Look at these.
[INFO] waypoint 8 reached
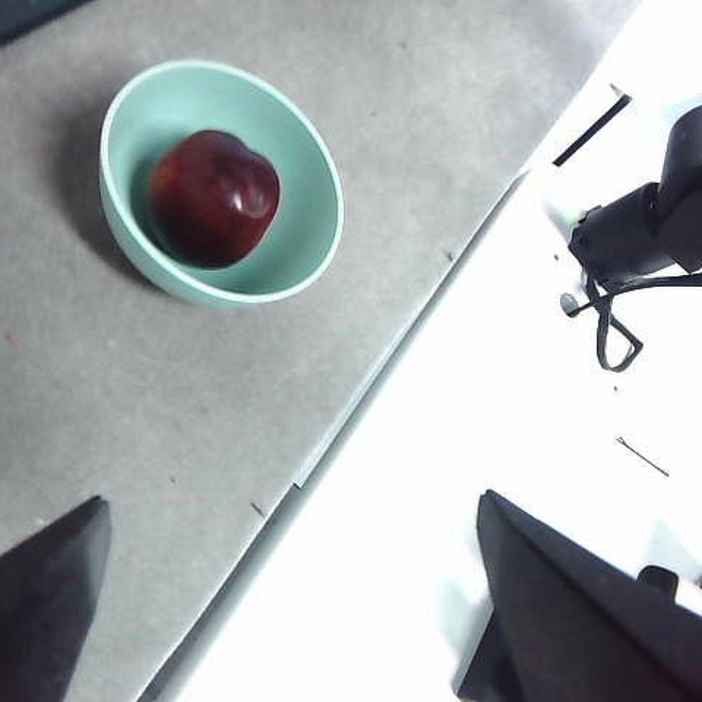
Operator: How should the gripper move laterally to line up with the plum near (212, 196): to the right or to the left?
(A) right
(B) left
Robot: (B) left
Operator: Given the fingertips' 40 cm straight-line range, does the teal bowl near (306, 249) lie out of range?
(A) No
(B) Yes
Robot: (A) No
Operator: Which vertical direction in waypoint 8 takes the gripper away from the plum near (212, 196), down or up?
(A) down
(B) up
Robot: (A) down
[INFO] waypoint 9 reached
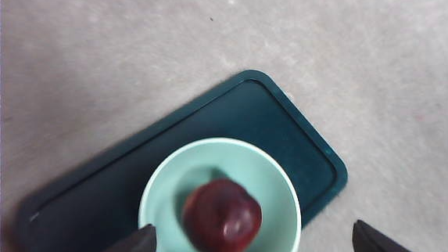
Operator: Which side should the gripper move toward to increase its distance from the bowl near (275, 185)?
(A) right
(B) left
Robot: (B) left
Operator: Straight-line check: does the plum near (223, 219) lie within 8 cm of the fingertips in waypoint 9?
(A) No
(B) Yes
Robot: (A) No
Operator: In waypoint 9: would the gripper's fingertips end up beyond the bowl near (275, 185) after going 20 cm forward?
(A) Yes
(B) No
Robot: (A) Yes
